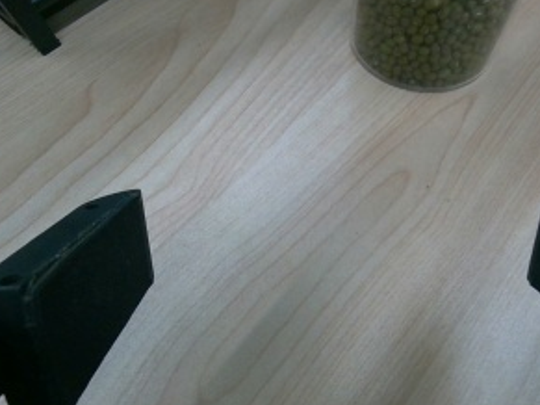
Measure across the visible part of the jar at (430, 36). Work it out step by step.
Actual size ≈ 4.2 cm
Endpoints: (353, 36), (500, 36)
Size in pixels = 500 - 353 = 147 px
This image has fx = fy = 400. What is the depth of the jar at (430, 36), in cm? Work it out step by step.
Distance = focal length · actual size / size in pixels = 400 · 4.2 / 147 = 11.4 cm
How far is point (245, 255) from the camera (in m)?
0.100
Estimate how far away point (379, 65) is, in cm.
12.3
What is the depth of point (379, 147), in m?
0.115
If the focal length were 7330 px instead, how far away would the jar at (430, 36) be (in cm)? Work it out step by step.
Distance = focal length · actual size / size in pixels = 7330 · 4.2 / 147 = 209.4 cm
